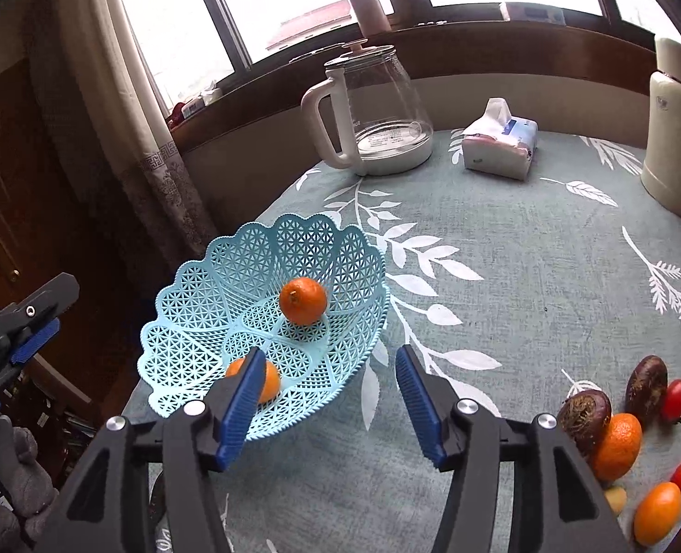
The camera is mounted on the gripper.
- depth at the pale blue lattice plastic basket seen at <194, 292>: 263mm
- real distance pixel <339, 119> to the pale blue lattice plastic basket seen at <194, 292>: 299mm
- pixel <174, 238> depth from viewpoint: 1002mm
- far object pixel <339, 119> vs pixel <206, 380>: pixel <339, 119>
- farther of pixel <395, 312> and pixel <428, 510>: pixel <395, 312>
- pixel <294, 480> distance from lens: 148mm
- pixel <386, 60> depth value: 305mm
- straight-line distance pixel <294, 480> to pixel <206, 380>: 117mm
